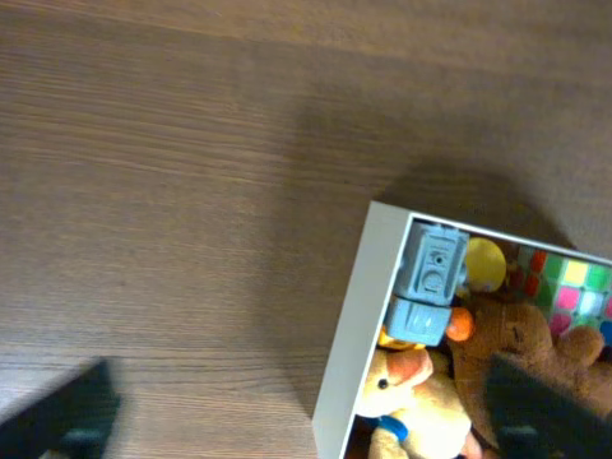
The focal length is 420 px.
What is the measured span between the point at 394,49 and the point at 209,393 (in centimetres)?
30.8

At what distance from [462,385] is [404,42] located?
10.08 inches

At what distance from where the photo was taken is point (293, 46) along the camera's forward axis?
307 millimetres

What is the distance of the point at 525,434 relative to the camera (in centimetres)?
8.0

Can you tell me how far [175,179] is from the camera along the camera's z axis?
12.28 inches

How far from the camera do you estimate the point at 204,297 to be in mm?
325

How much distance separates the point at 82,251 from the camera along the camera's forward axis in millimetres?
312

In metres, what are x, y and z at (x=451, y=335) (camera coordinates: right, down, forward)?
(0.101, 0.074, 0.286)

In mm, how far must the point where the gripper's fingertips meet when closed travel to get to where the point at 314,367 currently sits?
258

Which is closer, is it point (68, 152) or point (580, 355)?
point (580, 355)

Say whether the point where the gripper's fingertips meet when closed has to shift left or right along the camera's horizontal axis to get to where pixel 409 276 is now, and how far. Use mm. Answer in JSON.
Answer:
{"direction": "right", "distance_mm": 67}

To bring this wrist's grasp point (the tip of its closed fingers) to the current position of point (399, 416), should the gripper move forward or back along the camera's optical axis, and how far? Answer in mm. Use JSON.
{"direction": "forward", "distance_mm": 199}

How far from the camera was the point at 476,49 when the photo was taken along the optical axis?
1.046ft

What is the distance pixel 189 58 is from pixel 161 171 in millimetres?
86

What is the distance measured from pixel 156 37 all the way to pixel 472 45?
0.780 feet

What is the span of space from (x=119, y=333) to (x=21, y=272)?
86mm

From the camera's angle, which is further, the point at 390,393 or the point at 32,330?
the point at 32,330

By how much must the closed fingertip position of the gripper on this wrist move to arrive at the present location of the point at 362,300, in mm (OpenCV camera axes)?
(40, 14, 188)

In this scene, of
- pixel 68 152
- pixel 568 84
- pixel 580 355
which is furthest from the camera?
pixel 568 84

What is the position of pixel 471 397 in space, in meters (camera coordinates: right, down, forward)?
(0.115, 0.117, 0.287)

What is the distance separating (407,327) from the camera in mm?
268

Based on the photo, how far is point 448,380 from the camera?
0.305 meters

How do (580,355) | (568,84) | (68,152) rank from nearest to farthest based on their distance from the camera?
(580,355) → (68,152) → (568,84)

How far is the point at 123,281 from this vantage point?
318 millimetres

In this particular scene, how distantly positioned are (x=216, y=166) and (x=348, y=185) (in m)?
0.103

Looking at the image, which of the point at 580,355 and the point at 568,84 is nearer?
the point at 580,355

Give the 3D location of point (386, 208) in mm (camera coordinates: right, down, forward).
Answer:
(55, -14, 281)
